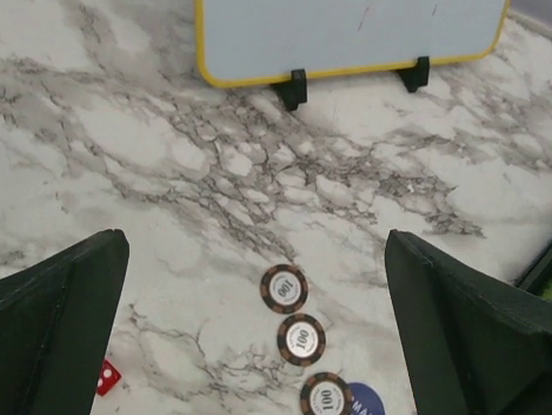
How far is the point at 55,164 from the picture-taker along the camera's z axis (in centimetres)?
35.3

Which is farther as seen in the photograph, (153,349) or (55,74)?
(55,74)

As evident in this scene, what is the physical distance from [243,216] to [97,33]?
209 millimetres

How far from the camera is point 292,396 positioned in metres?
0.353

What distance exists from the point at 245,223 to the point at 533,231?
31.4 centimetres

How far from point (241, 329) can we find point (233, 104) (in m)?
0.199

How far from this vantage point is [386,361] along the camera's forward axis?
0.386m

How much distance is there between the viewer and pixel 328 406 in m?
0.355

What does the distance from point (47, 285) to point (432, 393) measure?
90 mm

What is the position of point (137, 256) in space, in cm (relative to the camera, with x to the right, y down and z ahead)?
(-10.5, 3.7, 35.0)

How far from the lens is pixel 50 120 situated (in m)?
0.362

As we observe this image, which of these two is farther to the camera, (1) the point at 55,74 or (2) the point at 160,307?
(1) the point at 55,74

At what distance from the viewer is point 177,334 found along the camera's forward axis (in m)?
0.341

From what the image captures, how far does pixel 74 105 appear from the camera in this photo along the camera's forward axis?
373 mm

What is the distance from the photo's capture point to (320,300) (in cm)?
38.5

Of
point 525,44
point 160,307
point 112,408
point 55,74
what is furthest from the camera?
point 525,44

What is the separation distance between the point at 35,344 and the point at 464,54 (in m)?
0.515

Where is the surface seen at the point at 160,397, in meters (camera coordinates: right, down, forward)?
(-0.080, 0.131, 0.324)

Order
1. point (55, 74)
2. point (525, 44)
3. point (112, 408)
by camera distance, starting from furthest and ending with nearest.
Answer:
point (525, 44) → point (55, 74) → point (112, 408)

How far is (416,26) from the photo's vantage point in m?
0.450

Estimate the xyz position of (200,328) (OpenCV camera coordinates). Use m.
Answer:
(-0.056, 0.089, 0.348)

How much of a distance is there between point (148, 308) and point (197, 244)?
0.197ft

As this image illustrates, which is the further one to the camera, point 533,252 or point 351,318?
point 533,252
